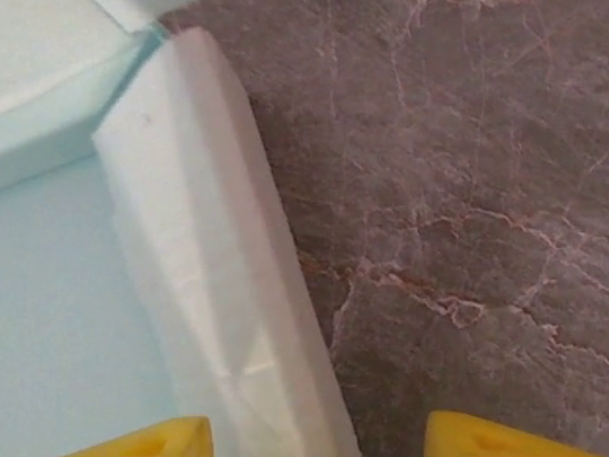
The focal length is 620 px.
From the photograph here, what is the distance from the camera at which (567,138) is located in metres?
0.120

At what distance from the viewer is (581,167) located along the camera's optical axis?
12.0 centimetres

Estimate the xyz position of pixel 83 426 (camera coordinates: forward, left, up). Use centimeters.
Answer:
(14.2, 5.1, -4.5)

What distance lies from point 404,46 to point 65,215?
86mm

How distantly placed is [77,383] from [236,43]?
0.086 metres

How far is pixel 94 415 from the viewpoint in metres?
0.142

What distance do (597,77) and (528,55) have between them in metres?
0.014

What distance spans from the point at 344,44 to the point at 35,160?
0.074m

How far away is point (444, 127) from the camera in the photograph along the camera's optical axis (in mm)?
125

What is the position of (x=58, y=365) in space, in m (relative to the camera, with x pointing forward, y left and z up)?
(0.144, 0.057, -0.032)

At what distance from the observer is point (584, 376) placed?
120 mm

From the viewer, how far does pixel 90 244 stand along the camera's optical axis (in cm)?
14.2

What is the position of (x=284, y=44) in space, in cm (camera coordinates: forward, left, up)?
(13.3, 0.4, 4.0)

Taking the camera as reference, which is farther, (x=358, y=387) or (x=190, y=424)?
(x=358, y=387)

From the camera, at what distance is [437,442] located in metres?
0.086

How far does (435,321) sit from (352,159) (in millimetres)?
38

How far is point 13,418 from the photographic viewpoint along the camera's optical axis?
0.480 feet

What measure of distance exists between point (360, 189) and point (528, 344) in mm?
46

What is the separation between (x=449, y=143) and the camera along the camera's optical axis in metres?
0.125

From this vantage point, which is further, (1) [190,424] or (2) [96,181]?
(2) [96,181]
